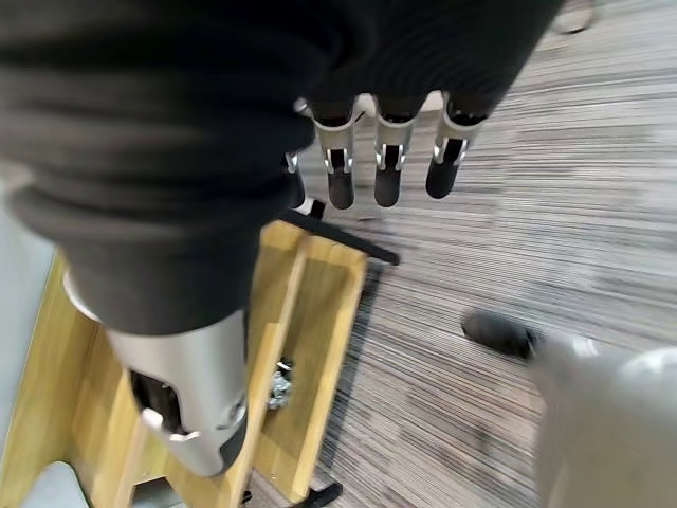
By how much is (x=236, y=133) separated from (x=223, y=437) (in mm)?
70

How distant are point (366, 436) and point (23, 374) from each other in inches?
23.35

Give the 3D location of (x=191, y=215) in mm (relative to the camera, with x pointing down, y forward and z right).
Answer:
(-8, 52, -21)

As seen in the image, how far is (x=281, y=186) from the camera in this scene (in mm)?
64

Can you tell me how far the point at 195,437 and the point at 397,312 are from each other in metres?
0.647

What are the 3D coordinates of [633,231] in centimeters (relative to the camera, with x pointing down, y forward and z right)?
(-5.6, 48.3, 45.2)

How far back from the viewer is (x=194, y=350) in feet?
0.211

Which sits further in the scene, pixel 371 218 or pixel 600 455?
pixel 371 218

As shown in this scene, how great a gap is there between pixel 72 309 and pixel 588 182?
2.692 feet

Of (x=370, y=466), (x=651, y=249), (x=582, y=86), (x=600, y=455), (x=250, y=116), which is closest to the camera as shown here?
(x=250, y=116)

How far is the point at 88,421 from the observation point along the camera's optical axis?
0.486 meters

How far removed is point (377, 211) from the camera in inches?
30.34

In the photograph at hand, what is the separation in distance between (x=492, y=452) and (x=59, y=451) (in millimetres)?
687

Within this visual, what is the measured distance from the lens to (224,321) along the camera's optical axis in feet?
0.215

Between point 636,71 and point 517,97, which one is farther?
point 517,97

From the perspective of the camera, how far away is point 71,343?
50.4 centimetres

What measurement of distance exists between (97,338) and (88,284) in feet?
1.875

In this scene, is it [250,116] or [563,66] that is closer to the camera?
[250,116]

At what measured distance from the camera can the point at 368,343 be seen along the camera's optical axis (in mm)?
727

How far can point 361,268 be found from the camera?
69.7cm

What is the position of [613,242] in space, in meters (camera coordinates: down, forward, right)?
(-0.039, 0.496, 0.432)

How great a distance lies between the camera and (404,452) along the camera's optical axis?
25.06 inches

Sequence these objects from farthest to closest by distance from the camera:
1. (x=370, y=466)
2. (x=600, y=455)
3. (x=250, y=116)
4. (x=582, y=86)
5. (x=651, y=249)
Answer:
(x=370, y=466) > (x=582, y=86) > (x=651, y=249) > (x=600, y=455) > (x=250, y=116)
